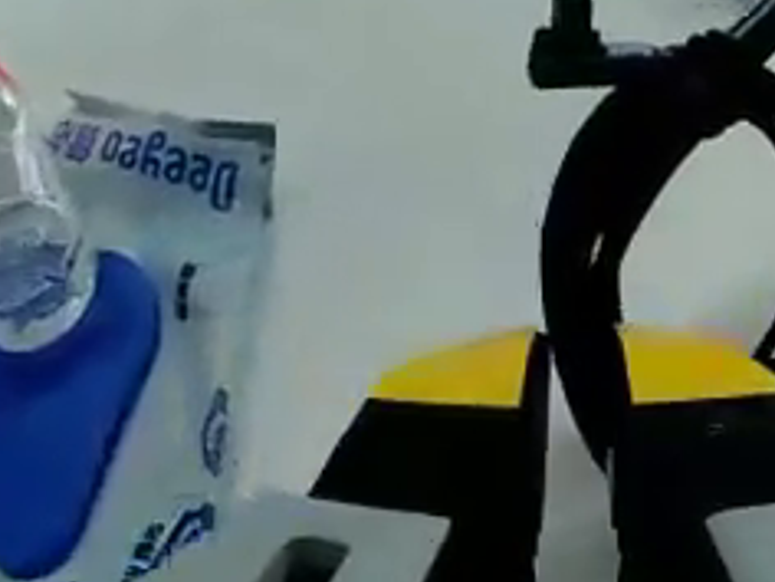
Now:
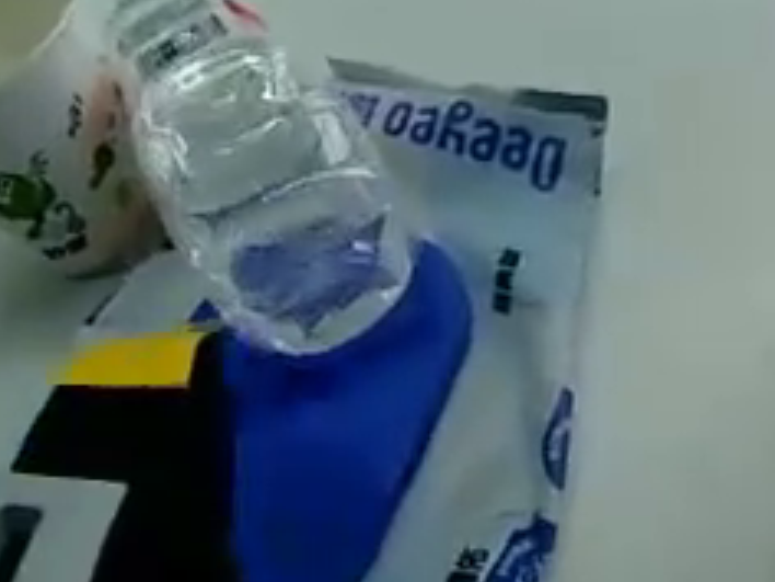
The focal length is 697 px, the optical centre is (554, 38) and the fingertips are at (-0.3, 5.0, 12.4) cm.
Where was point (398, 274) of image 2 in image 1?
[84, 287]
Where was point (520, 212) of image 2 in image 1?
[203, 229]
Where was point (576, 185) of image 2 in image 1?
[248, 205]
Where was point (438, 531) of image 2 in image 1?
[130, 506]
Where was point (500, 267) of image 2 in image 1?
[181, 279]
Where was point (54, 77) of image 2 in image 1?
out of view
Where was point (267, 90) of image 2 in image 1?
out of view
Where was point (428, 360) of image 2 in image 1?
[121, 359]
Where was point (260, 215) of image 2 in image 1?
out of view
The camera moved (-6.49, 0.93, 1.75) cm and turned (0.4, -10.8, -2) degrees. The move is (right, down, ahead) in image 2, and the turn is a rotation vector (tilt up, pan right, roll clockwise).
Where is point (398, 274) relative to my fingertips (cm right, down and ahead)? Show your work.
Same point in image 1: (84, 287)
Lens distortion: too large to triangulate
Estimated depth ≈ 15.7 cm
Right of the camera ≈ -3.7 cm
Down from the camera ≈ 5.6 cm
From the fingertips = (right, down, depth) - fingertips = (-3.7, 5.6, 15.7) - (-0.3, 5.0, 12.4) = (-3.4, 0.6, 3.3) cm
Between the fingers? no
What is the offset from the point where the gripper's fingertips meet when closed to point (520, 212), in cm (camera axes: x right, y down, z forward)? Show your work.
Same point in image 1: (203, 229)
Lens distortion: too large to triangulate
Estimated depth ≈ 19.1 cm
Right of the camera = (x - centre x) * depth / focal length = (520 - 554) * 19.1 / 697 = -0.9 cm
Down from the camera = (y - centre y) * depth / focal length = (212 - 38) * 19.1 / 697 = 4.8 cm
From the fingertips = (right, down, depth) - fingertips = (-0.9, 4.8, 19.1) - (-0.3, 5.0, 12.4) = (-0.6, -0.2, 6.7) cm
Between the fingers? no
